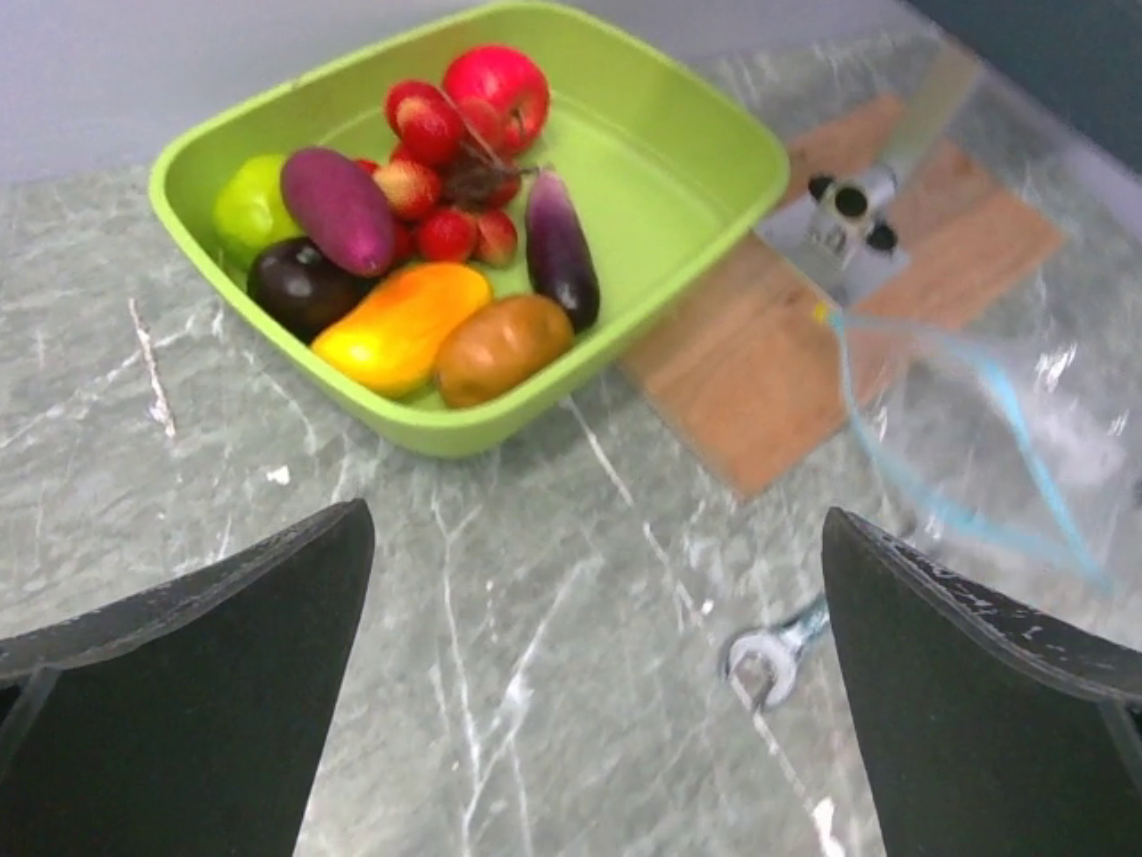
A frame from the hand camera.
Operator: Tell me: the purple eggplant seen at (559, 257) or the lime-green tray seen at (670, 161), which is nearer the camera? Use a full sentence.
Robot: The nearer to the camera, of the purple eggplant seen at (559, 257) and the lime-green tray seen at (670, 161), is the purple eggplant.
Operator: Would the purple eggplant seen at (559, 257) make it through a 6 cm-wide passage?
Robot: yes
Operator: Give the 3D distance separating the lime-green tray seen at (670, 161) and the purple eggplant seen at (559, 257). Measure in centimetres. Use a full sentence.
Robot: The vector from the lime-green tray seen at (670, 161) to the purple eggplant seen at (559, 257) has a length of 16.8 cm.
